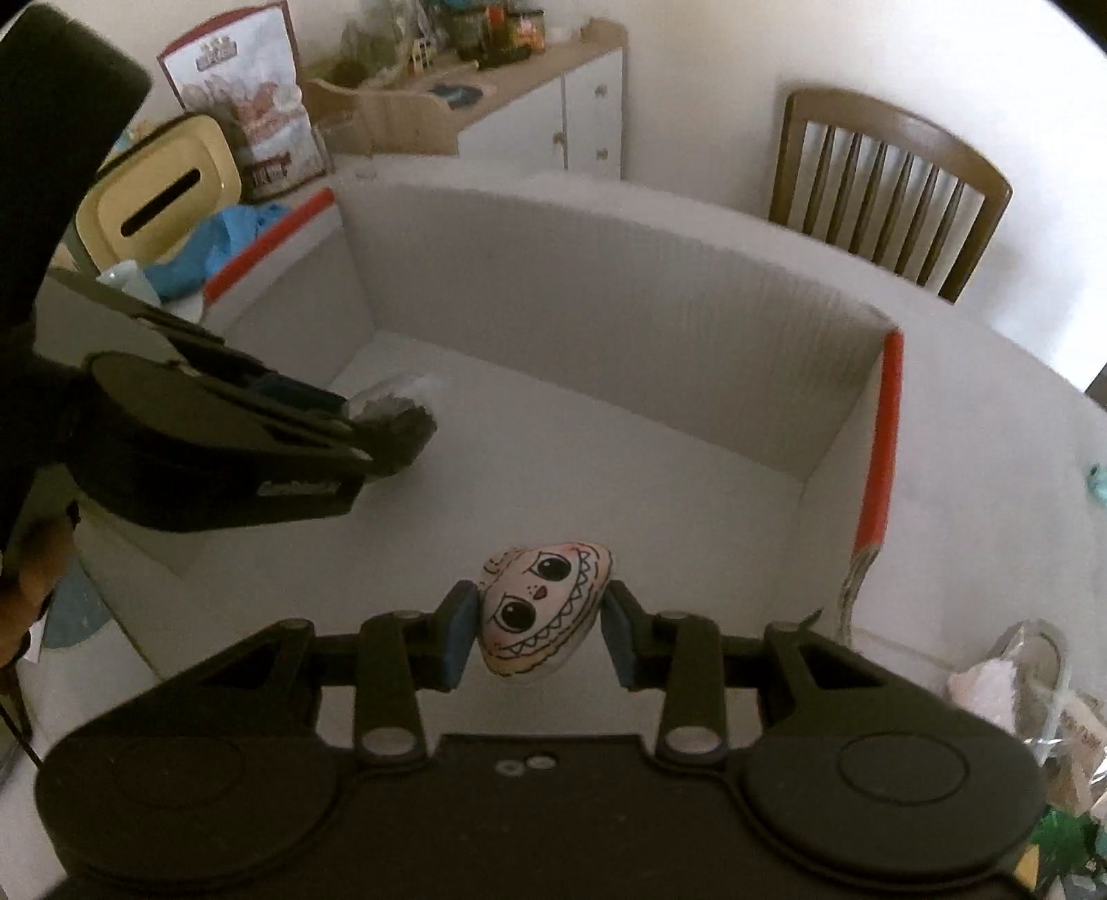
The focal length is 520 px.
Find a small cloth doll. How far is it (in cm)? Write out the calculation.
Position in the image: (540, 598)
Edge pixels: (546, 547), (546, 673)
Size in the image = 673 − 547 = 126 px
True size ≈ 3.5 cm
Depth = focal length × true size ÷ size in the image = 520 × 3.5 ÷ 126 = 14.4 cm
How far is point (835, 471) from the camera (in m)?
0.178
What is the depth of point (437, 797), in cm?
4.7
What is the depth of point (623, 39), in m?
0.706
